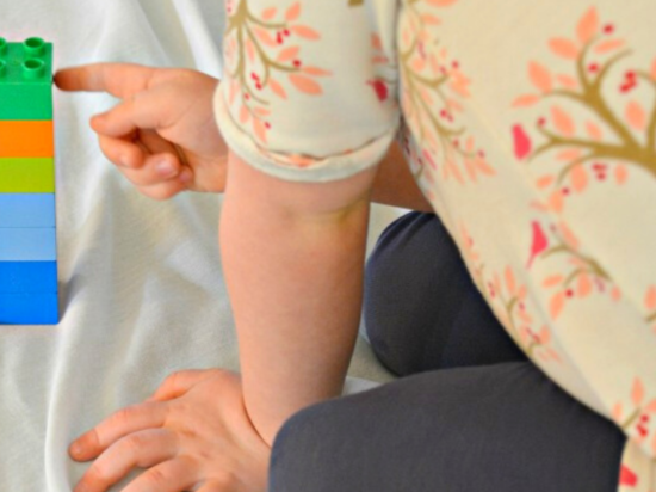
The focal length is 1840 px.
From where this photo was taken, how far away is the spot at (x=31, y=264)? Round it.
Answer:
33 in.
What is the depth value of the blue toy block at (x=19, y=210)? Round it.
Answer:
32 in.
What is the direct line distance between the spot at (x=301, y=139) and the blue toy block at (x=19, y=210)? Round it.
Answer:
8 in.
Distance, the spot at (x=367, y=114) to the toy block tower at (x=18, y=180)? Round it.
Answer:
8 in.
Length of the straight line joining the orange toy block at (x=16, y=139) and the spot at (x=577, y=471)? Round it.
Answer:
11 in.
